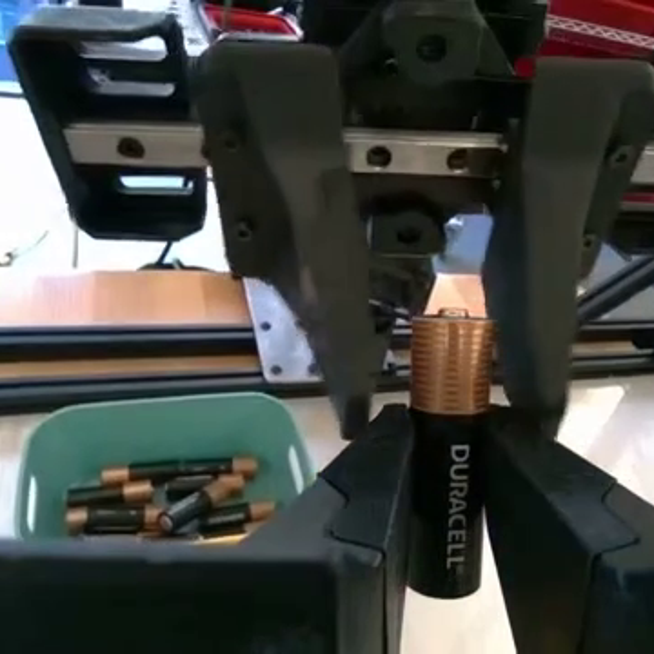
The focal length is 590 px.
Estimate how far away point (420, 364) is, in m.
0.099
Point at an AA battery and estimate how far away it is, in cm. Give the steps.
Position in the image: (451, 355)
Edges: (439, 596), (454, 313)
Size in the image = sqrt((454 - 439)^2 + (596 - 313)^2) = 283 px
Real size: about 4.8 cm
Depth = focal length * real size / size in the image = 590 * 4.8 / 283 = 10.0 cm
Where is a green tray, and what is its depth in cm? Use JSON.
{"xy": [91, 436], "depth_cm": 35.9}
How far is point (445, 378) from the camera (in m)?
0.097
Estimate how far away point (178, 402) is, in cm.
37.1
